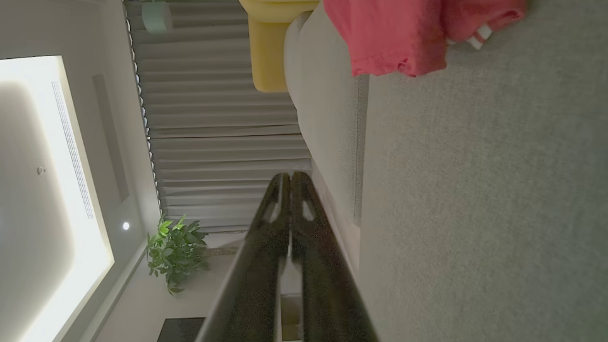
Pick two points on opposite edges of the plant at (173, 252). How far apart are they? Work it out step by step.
Actual size ≈ 74.4 cm
Endpoints: (150, 274), (198, 231)
Apparent size = √((198 − 150)² + (274 − 231)²) = 64 px
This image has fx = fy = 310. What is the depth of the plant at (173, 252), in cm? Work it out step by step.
Depth = focal length × actual size ÷ apparent size = 310 × 74.4 ÷ 64 = 360.4 cm
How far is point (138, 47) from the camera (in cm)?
338.9
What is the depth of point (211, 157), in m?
3.889
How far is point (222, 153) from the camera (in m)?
3.877
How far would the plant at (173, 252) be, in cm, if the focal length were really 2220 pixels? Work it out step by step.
Depth = focal length × actual size ÷ apparent size = 2220 × 74.4 ÷ 64 = 2580.8 cm
